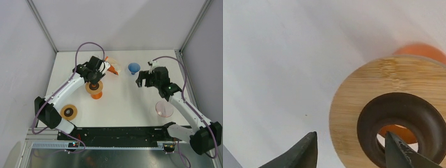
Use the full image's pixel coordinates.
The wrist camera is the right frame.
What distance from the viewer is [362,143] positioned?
19.0 centimetres

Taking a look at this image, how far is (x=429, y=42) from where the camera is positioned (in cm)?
28.1

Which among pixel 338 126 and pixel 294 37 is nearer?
pixel 338 126

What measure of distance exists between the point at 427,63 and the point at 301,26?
23.2 centimetres

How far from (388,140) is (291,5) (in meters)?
0.275

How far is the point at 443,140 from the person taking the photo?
0.530 feet

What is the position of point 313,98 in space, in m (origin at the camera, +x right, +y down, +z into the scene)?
(-0.032, 0.022, 0.377)

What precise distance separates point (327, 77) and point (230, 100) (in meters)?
0.212

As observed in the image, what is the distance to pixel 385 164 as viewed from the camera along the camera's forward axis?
7.29 inches

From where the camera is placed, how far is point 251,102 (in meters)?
0.439

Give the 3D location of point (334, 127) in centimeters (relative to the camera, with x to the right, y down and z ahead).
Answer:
(0.0, 3.6, 20.2)

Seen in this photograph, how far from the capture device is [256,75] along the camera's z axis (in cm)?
41.5

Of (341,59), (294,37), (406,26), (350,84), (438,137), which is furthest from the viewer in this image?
(294,37)

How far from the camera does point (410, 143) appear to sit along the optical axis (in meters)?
0.170

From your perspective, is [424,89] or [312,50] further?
[312,50]

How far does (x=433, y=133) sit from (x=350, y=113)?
0.064 metres

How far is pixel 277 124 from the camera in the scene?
0.426 m

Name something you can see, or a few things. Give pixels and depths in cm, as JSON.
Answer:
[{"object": "bamboo-ringed orange dripper stand", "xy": [409, 120], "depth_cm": 16.2}]
